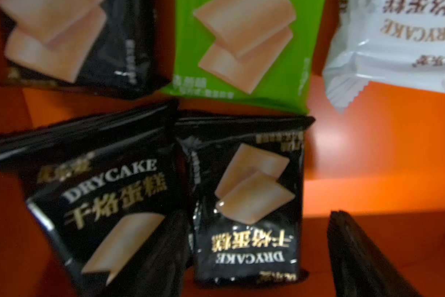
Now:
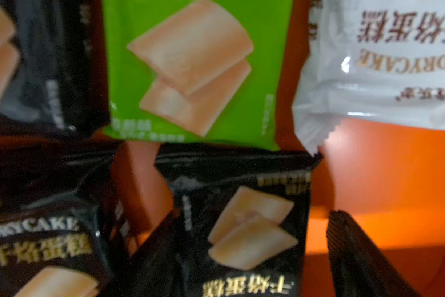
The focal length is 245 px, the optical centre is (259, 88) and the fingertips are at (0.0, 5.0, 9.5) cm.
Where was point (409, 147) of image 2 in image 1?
[422, 112]
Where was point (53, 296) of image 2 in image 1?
[125, 246]
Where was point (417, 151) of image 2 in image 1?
[429, 116]
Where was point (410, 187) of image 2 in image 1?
[420, 152]
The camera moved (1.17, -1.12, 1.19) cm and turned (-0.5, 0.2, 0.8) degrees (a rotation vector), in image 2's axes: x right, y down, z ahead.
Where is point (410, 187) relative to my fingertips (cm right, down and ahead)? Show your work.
In image 1: (420, 152)
Lens distortion: small
Corrected for the turn = (420, 152) rotated by (0.5, -0.2, -0.8) degrees = (419, 147)
Parallax in y = 147 - 187 = -40 px
Pixels from centre = 147 - 88 = 59 px
Depth = (focal length * move down - pixels from centre * move ahead) / parallax = (245 * (-1.12) - 59 * 1.19) / (-40) = (-274.4 - 70.21) / (-40) = -344.61 / (-40) = 8.6 cm
Right of the camera ~ 5.3 cm
Down from the camera ~ 3.3 cm
From the fingertips = (right, down, depth) - fingertips = (5.3, 3.3, 8.6) - (0.0, 5.0, 9.5) = (5.3, -1.7, -0.9) cm
If I closed now, would that point be between the fingertips? no
